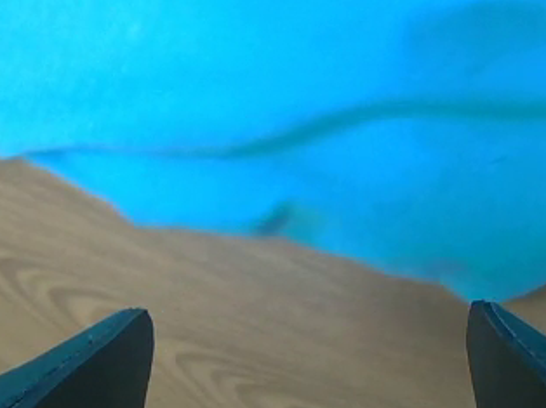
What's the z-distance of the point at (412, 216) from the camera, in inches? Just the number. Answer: 7.5
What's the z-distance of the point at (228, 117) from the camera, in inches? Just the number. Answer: 8.0
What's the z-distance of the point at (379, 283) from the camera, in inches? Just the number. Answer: 8.5
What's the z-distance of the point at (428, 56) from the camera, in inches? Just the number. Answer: 7.1
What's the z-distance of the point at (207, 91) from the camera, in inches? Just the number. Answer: 8.2
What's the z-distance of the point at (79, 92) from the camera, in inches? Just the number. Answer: 8.9
